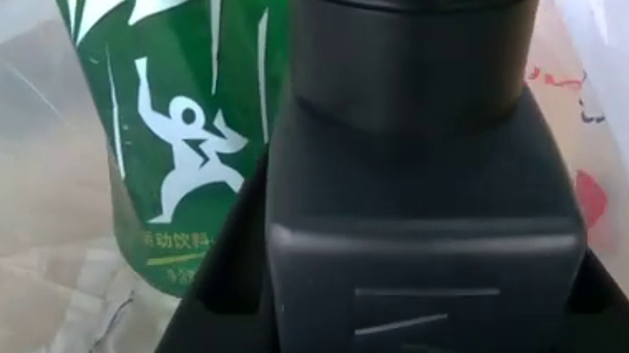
Query: what's the real distance the surface at 211,212 to the surface at 550,317
Answer in millimetres. Roughly is fine. Just the number.
Result: 107
Query: Does the scanner located at 417,206 sit beyond the 30 mm mark from the camera? Write 1 for yes and 0 for no.
Result: 1
Query: I need the actual distance from the scanner located at 417,206 to the surface at 143,37, not the on-screen one. Answer in millimetres. Roughly is fine. Just the number.
Result: 91
